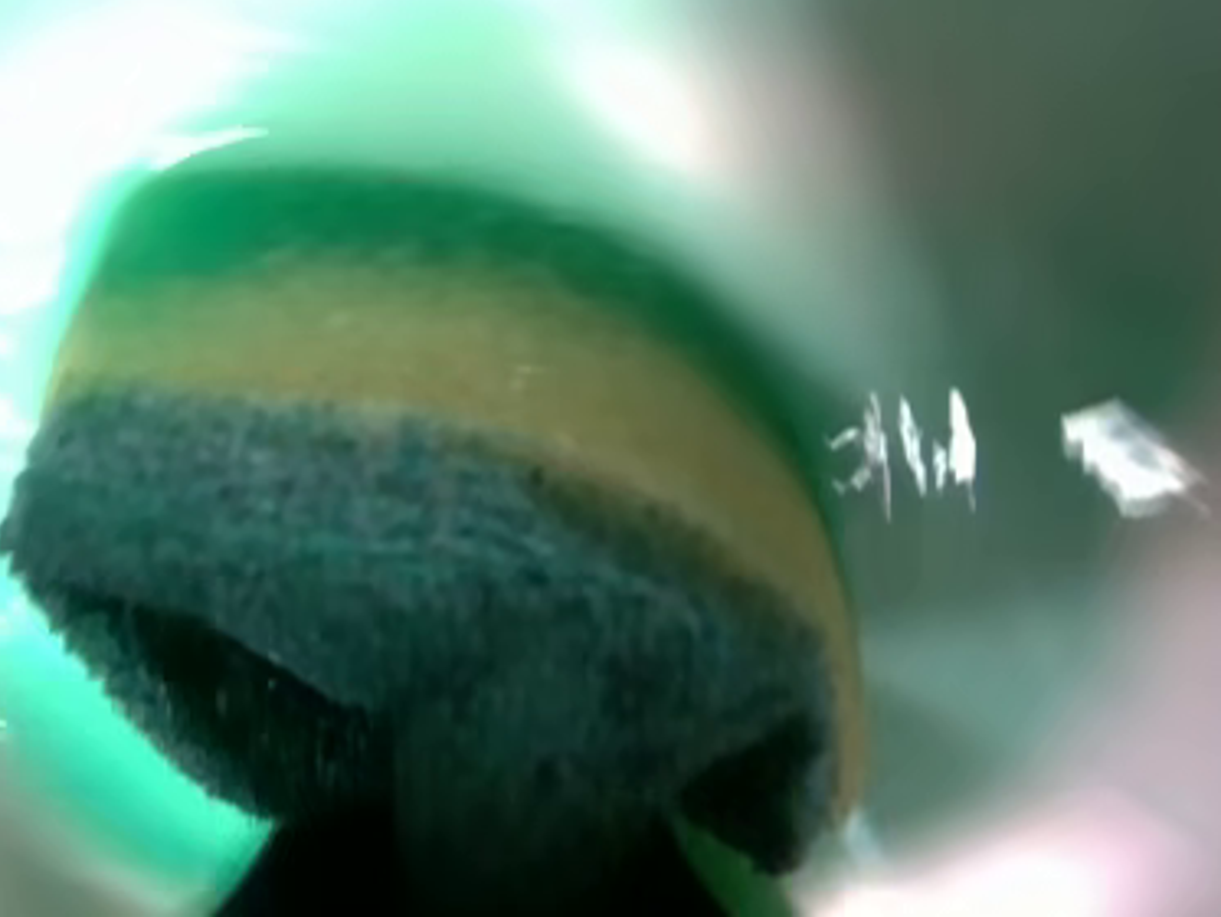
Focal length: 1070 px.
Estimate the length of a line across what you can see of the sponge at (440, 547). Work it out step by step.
Actual span ~ 6.7 cm
Endpoints: (44, 418), (856, 684)
Span in the image = sqrt((856 - 44)**2 + (684 - 418)**2) = 854 px
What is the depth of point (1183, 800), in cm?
10.5
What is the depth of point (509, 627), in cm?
7.3
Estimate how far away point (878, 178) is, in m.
0.076
